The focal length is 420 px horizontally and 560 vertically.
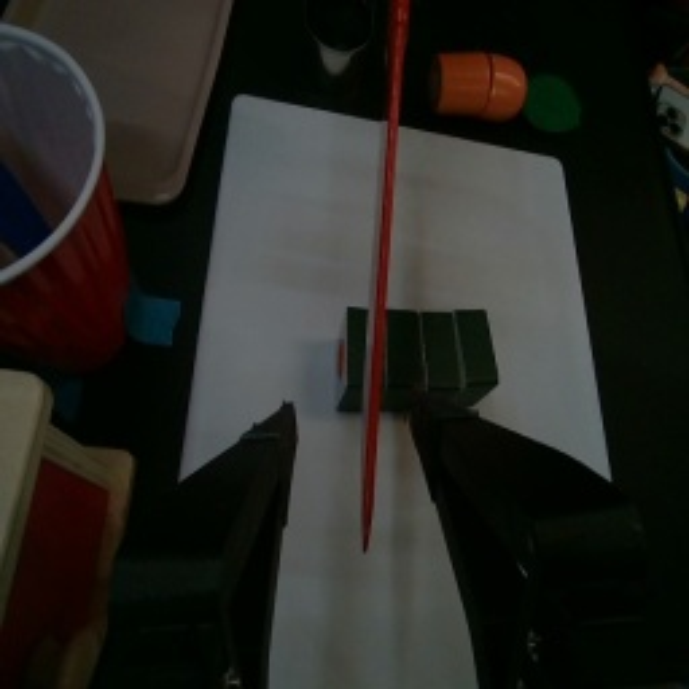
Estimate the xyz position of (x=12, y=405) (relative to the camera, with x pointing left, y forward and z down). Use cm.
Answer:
(10.8, 13.4, 1.3)

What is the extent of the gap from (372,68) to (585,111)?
20.4 cm

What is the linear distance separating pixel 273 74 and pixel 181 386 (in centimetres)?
21.0

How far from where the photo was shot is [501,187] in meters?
0.34

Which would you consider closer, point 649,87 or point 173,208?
point 173,208

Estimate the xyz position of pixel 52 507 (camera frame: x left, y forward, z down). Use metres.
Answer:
(0.115, 0.162, 0.046)

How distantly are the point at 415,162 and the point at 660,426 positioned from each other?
0.777 ft

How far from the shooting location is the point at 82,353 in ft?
0.72

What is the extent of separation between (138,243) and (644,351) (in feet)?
1.24

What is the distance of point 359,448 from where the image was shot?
0.26 m

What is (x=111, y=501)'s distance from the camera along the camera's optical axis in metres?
0.22

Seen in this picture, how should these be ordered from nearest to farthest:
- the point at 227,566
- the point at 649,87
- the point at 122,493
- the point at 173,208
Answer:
1. the point at 227,566
2. the point at 122,493
3. the point at 173,208
4. the point at 649,87

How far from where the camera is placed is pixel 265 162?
0.31m

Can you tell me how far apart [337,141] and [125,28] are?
18.4 centimetres

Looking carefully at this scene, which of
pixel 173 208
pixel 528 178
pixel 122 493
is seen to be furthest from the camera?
pixel 528 178

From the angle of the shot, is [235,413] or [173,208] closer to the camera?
[235,413]

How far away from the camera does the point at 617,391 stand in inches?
12.04

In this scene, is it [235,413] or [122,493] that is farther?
[235,413]

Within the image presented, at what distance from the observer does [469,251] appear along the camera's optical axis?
0.32 m

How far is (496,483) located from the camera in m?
0.09

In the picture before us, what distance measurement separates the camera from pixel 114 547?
21.2 centimetres

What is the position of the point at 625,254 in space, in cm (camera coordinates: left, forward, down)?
(-23.5, 34.4, -6.1)

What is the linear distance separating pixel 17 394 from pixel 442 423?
0.447 ft
